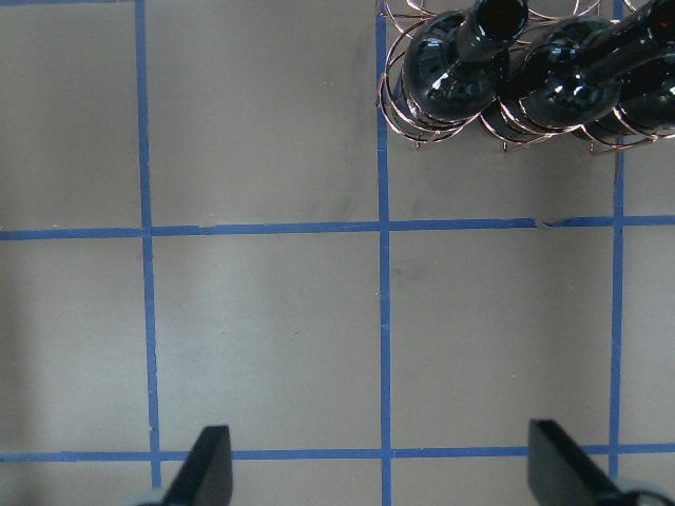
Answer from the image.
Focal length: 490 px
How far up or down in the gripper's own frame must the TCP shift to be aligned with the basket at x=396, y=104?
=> 6.3 inches up
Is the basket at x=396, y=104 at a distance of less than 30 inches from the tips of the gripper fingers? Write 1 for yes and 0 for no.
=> 1
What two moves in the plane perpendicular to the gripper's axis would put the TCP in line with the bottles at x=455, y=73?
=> 2.4 inches right; 6.2 inches up
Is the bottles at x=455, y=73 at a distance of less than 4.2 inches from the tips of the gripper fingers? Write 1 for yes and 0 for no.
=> 0
